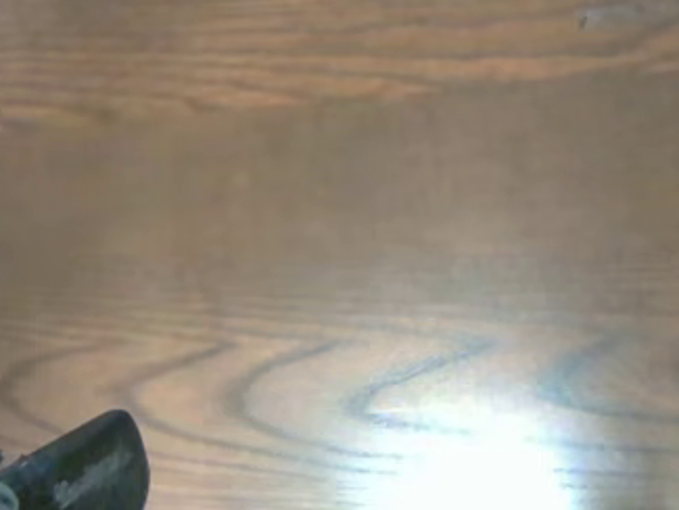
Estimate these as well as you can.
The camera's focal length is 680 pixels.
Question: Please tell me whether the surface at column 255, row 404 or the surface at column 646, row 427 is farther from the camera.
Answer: the surface at column 255, row 404

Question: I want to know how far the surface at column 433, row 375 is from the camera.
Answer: about 47.7 cm

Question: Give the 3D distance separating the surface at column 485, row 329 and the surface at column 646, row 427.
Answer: about 12.4 cm

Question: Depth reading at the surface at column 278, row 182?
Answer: about 52.6 cm

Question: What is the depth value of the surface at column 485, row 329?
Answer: about 46.4 cm

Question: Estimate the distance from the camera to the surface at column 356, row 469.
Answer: about 49.7 cm

